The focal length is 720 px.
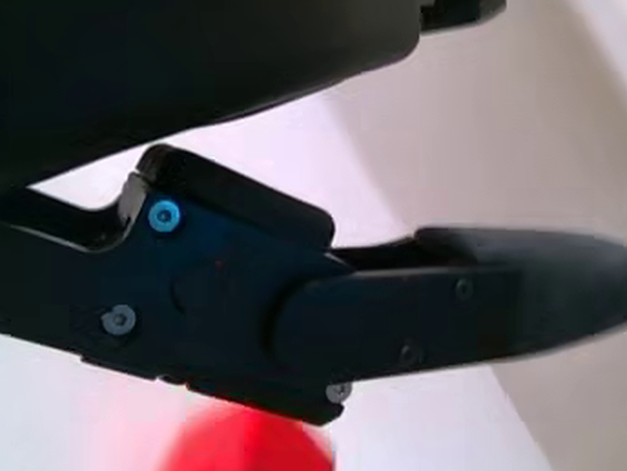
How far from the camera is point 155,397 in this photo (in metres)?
0.277

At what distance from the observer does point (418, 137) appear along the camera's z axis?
1.769 feet

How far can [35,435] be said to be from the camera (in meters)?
0.230

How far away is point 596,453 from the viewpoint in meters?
0.565

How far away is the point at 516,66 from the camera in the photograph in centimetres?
51.8

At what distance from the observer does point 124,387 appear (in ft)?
0.880

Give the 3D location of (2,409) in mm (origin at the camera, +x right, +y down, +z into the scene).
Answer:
(-95, 53, 226)

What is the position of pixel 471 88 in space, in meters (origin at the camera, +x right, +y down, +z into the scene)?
(0.118, -0.110, 0.527)

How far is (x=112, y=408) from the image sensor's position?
0.259 metres

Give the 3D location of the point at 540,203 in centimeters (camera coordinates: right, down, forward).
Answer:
(17.3, -2.4, 53.4)

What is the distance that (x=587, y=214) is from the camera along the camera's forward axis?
53.1 cm

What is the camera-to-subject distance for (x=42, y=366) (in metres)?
0.248
